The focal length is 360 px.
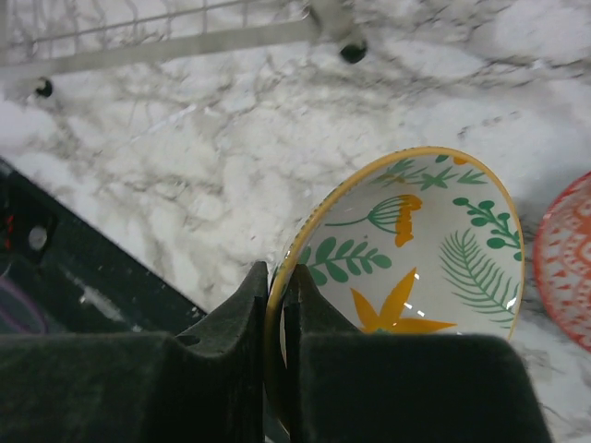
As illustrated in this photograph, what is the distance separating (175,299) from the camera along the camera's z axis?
372mm

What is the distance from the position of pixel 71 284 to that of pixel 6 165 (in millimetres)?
191

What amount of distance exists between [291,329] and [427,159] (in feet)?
0.28

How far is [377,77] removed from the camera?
11.65 inches

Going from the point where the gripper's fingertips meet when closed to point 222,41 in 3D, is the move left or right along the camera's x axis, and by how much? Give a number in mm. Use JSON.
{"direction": "left", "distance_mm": 50}

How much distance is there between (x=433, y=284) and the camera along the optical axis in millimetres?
179

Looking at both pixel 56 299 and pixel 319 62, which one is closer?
pixel 319 62

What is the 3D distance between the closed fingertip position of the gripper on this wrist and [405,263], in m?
0.07

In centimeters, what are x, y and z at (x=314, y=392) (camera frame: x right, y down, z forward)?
(0.1, 1.5, 3.1)

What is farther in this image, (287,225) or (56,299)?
(56,299)

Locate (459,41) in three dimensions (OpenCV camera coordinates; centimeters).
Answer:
(12.3, -13.8, 27.3)

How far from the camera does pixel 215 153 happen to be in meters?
0.35

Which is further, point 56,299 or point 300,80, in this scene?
point 56,299

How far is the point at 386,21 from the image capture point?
0.960 ft

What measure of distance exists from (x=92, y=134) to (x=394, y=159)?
40.1 cm

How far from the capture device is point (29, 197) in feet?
1.47

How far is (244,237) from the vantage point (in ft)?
1.12

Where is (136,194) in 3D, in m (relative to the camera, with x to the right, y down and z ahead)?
(-0.173, -0.031, 0.390)

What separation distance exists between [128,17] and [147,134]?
132mm

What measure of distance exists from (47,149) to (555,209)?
51.9cm

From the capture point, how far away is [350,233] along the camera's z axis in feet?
0.53

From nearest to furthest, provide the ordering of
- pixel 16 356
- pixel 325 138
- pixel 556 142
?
pixel 16 356, pixel 556 142, pixel 325 138

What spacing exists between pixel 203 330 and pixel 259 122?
0.925 feet

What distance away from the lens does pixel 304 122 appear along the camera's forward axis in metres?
0.32

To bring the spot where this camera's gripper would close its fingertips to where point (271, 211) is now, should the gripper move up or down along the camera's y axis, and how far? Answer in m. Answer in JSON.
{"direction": "up", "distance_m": 0.029}

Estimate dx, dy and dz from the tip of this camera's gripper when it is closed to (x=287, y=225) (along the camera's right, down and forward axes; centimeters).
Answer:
(-0.2, -1.6, 17.7)

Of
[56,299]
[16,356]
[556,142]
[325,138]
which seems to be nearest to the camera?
[16,356]
